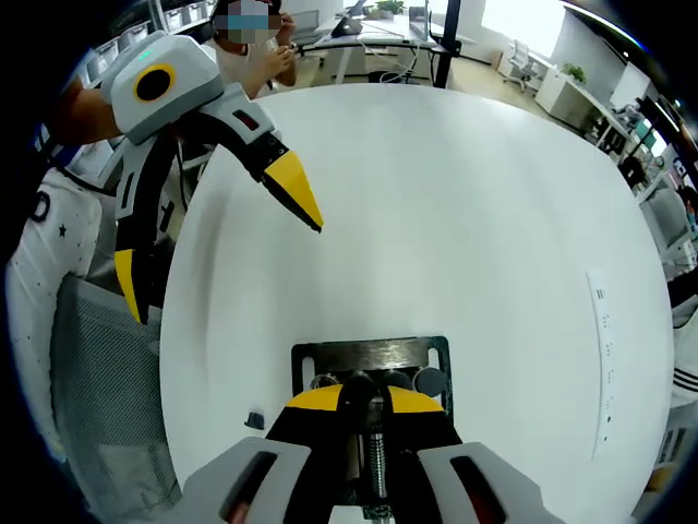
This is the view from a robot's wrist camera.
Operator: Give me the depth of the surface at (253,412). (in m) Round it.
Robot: That's 0.17 m.
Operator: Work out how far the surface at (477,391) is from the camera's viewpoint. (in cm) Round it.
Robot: Looks like 18 cm.
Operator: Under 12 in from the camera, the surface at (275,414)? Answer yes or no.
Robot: Yes
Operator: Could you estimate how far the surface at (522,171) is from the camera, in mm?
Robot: Estimated at 277 mm.
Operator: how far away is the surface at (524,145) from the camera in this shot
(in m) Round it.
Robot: Approximately 0.31 m.
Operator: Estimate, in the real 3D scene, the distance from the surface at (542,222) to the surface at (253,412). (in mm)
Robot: Straight line: 416 mm.
